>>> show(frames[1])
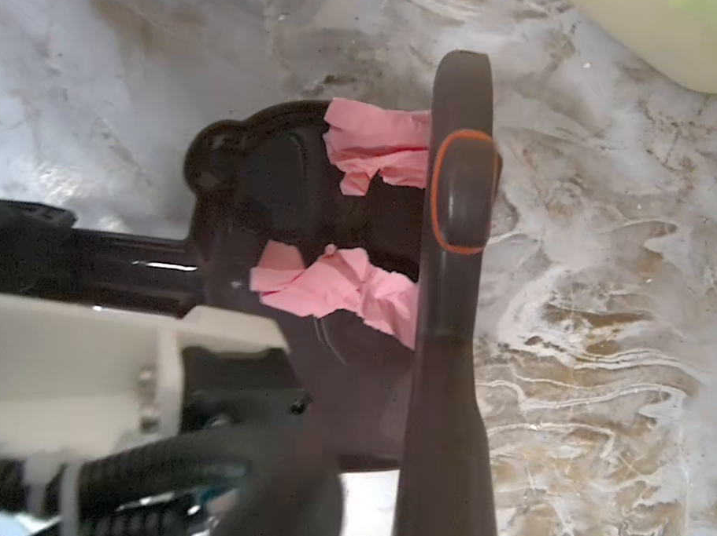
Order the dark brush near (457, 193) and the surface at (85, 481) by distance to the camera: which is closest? The surface at (85, 481).
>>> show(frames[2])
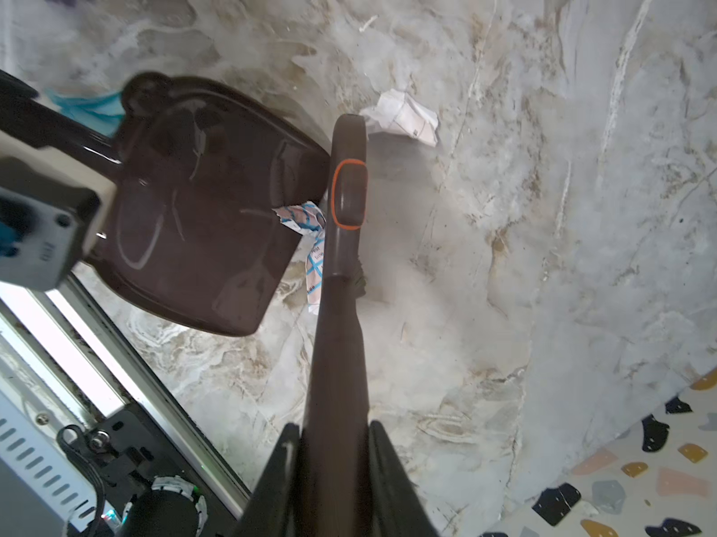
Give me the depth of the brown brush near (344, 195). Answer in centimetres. 13.7 cm.
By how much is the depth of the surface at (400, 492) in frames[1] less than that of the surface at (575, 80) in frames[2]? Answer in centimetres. 18.9 cm.
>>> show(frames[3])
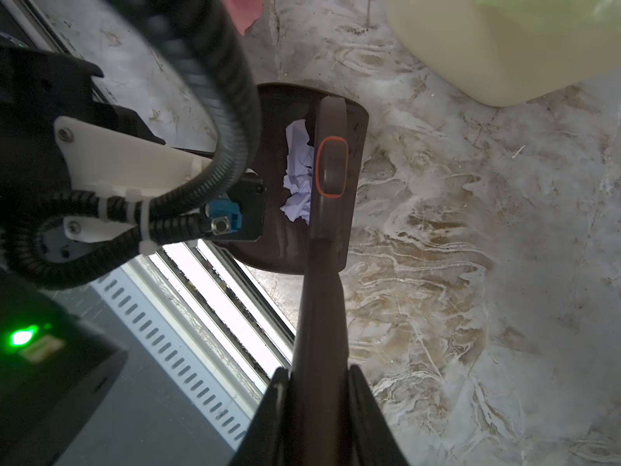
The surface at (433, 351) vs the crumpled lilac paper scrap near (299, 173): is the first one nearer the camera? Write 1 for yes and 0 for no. 0
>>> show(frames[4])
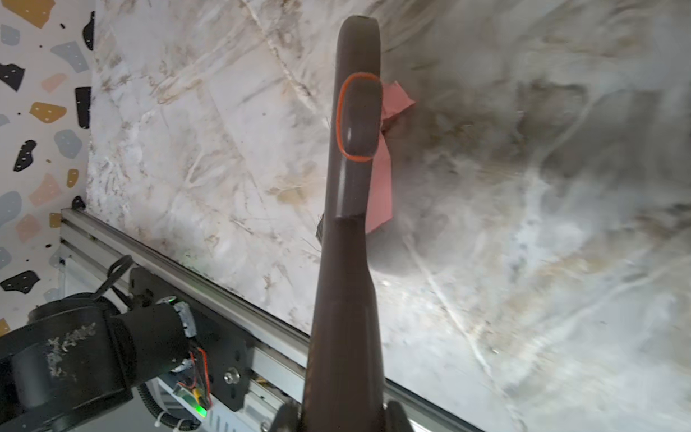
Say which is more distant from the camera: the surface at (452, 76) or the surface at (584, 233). The surface at (452, 76).
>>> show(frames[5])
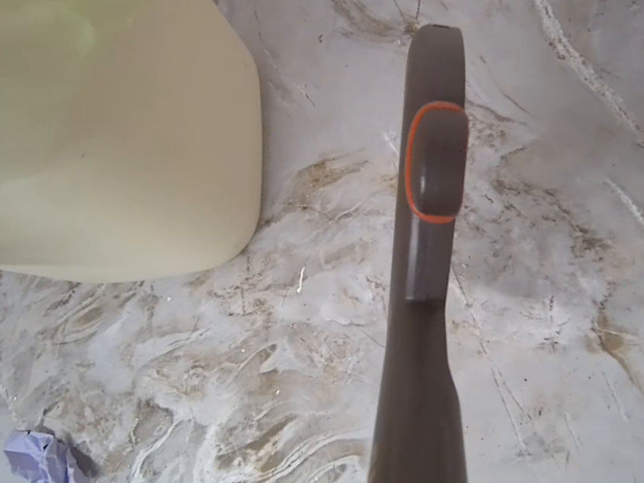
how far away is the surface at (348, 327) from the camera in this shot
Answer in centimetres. 36.2 cm.
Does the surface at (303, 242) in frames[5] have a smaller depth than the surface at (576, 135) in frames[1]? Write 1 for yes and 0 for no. 0
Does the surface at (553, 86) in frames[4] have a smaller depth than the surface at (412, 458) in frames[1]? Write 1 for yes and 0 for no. 0
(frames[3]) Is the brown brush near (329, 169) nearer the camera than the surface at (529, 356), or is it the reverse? The brown brush near (329, 169).
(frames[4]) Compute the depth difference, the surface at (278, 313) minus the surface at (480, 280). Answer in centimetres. 9.4 cm.
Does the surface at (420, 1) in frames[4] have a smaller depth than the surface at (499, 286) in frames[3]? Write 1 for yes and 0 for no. 1
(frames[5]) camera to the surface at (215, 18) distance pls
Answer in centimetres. 36.9 cm.
